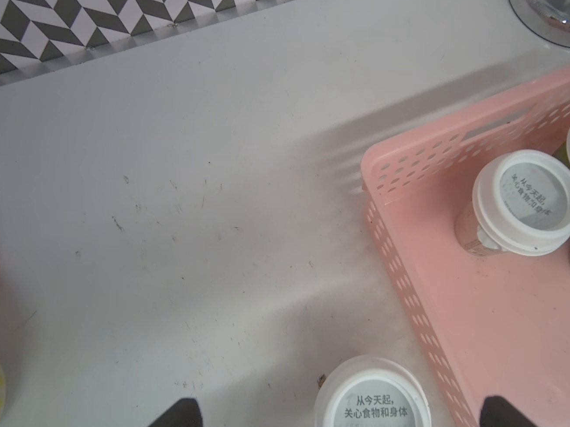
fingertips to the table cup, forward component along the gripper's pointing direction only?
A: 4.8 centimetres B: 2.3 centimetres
A
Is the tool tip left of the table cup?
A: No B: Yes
B
